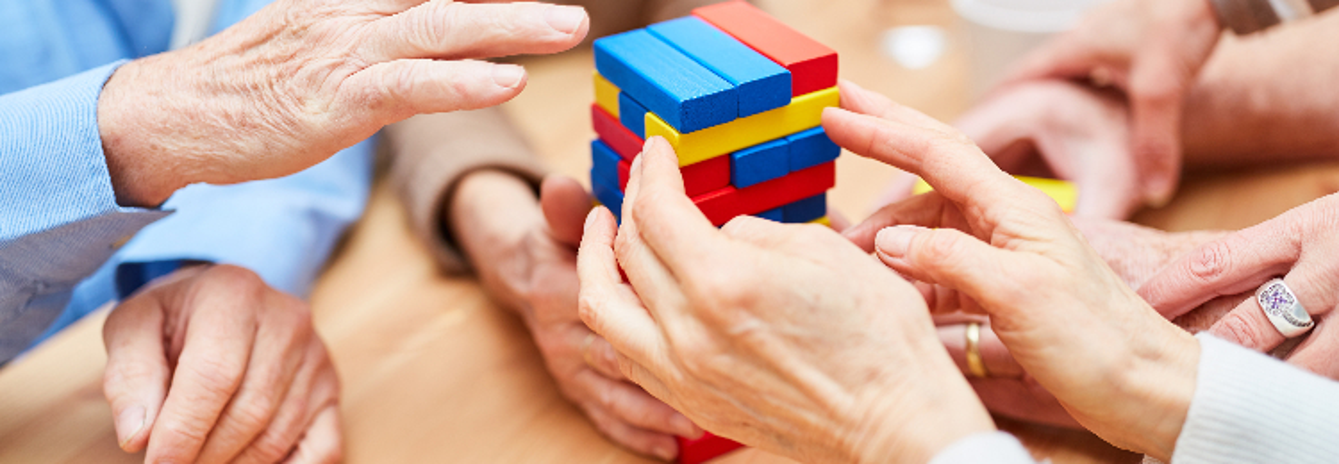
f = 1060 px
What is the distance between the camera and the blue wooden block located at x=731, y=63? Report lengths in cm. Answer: 36.2
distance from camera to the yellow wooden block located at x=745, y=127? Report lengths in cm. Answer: 35.8
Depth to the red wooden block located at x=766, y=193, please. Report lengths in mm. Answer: 375
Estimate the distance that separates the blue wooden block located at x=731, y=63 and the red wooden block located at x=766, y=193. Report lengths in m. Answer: 0.048
